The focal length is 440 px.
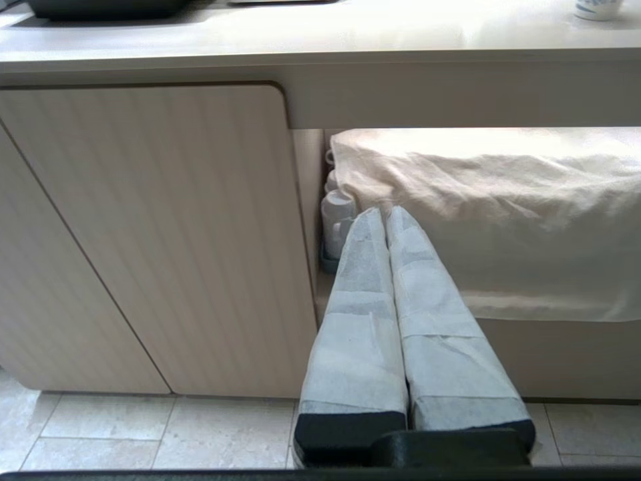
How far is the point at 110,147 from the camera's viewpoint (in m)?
0.65

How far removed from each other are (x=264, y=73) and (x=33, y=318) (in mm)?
800

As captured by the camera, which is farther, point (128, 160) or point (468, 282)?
point (468, 282)

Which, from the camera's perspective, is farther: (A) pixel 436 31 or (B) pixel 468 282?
(B) pixel 468 282

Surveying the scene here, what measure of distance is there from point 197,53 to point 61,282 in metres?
0.58

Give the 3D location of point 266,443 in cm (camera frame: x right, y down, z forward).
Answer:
(-13.5, 51.0, 109.2)

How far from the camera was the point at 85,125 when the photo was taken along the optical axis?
0.63m

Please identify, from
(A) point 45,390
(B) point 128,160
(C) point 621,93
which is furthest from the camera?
(A) point 45,390

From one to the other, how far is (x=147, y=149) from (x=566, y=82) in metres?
0.58

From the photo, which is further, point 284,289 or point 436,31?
point 284,289

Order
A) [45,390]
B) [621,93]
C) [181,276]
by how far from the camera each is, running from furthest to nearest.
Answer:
1. [45,390]
2. [181,276]
3. [621,93]

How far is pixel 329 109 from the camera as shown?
0.59 metres

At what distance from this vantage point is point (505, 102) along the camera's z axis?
1.826 feet

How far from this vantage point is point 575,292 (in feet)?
2.70

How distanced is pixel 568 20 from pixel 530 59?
129 mm

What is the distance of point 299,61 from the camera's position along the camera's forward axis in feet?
1.80

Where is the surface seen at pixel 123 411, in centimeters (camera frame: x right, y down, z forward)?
(-52.9, 46.0, 119.3)

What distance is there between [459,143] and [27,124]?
0.73m

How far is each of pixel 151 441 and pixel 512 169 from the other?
108.4 centimetres

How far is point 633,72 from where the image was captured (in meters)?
0.51

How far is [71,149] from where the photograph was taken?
26.09 inches

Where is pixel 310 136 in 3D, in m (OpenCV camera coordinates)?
(-0.015, -0.183, 0.771)

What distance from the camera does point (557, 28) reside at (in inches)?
21.80
